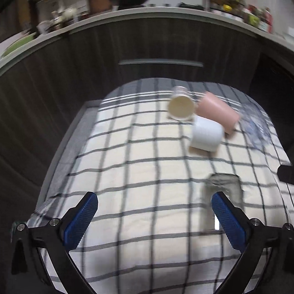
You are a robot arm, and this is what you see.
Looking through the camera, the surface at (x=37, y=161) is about 65cm away.
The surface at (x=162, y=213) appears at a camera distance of 22cm.
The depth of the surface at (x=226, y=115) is 28cm.
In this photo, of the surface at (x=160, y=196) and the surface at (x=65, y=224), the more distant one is the surface at (x=160, y=196).
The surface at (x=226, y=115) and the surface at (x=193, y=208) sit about 22cm from each other.
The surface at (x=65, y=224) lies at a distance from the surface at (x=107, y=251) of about 17cm.
